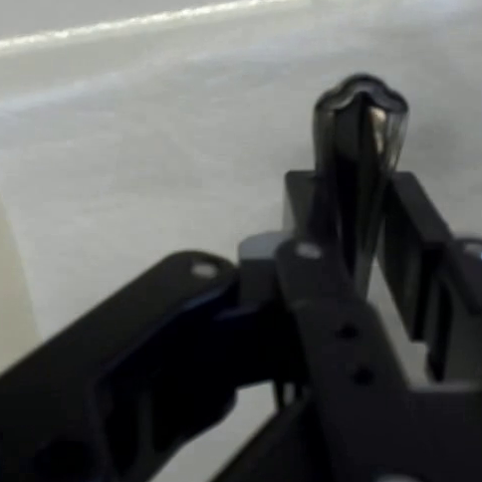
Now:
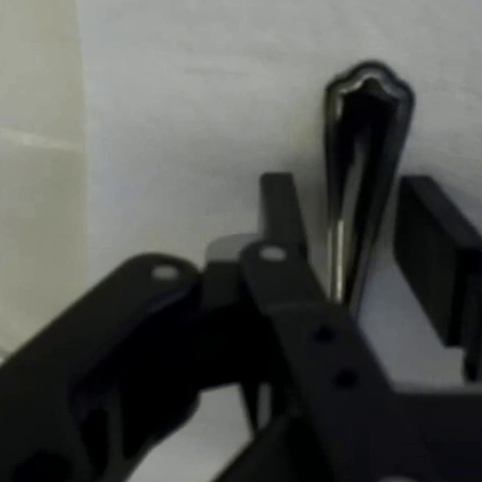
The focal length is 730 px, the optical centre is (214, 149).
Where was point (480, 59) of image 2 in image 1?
[273, 151]
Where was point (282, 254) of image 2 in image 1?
on the gripper
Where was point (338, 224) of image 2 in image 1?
hidden
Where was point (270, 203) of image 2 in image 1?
on the gripper
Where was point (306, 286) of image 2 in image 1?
on the gripper
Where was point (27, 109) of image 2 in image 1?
out of view
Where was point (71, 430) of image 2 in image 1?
on the gripper
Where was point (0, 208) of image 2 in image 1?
out of view
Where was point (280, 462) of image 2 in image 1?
on the gripper
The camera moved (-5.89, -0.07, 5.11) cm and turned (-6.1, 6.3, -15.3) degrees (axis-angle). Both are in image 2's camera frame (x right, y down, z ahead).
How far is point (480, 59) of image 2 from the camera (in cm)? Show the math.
Same point in image 1: (273, 151)
Lens distortion: small
Corrected for the turn = (273, 151) rotated by (6.1, -6.3, 15.3) degrees = (201, 79)
Shift in x = 201 - 480 = -279 px
Pixels from centre = 201 - 214 = -13 px
Depth = (focal length * move right - pixels from centre * move ahead) / shift = (730 * (-5.89) - (-13) * 5.11) / (-279) = (-4299.7 - (-66.43)) / (-279) = -4233.27 / (-279) = 15.2 cm
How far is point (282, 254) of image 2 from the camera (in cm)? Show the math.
Same point in image 1: it moves with the camera, so can't triangulate
Estimated depth: about 12.6 cm
